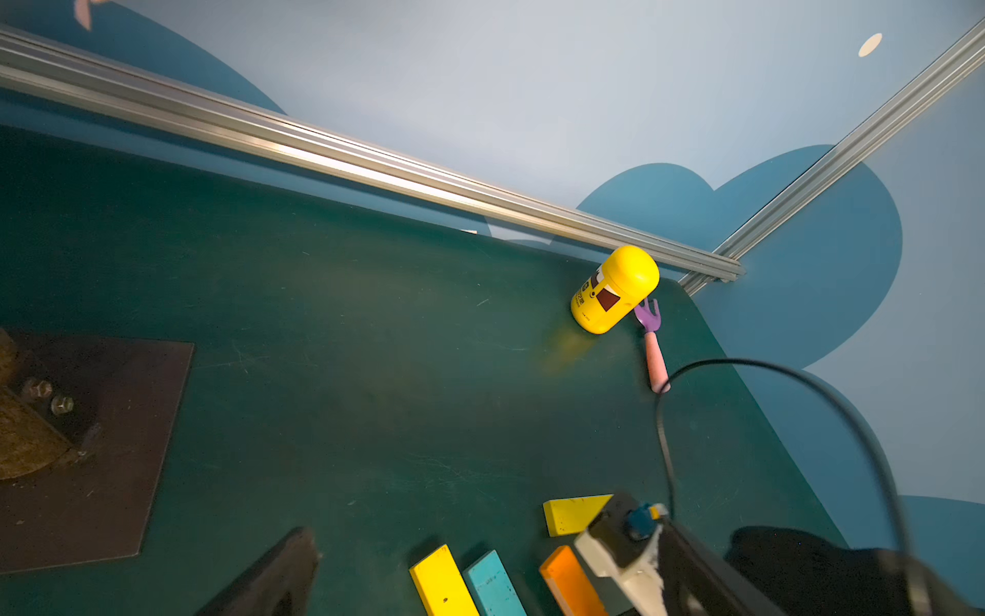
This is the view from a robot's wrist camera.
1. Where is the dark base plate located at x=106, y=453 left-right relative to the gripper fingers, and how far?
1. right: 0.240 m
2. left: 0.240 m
2.
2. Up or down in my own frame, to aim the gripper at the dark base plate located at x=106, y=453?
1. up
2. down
2.
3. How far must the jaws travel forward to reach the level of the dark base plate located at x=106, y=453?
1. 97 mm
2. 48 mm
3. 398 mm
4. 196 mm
1.
